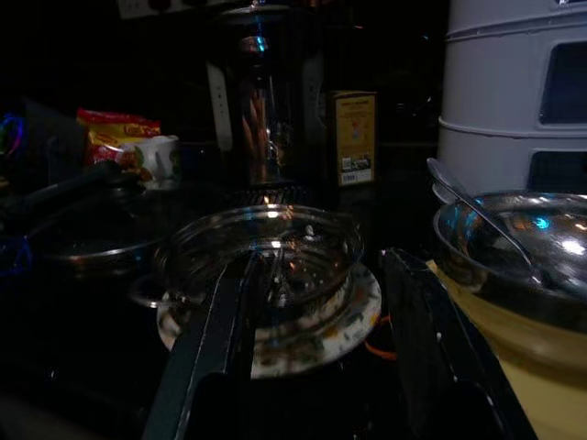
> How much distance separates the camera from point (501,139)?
Depth: 40.4 cm.
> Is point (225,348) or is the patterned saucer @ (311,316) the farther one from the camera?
The patterned saucer @ (311,316) is farther.
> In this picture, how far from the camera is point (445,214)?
I'd say 28.2 cm.
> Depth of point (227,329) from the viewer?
Approximately 7.3 cm.
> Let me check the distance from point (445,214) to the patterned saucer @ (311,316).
Around 12.6 cm.
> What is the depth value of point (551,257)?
26.9 cm.
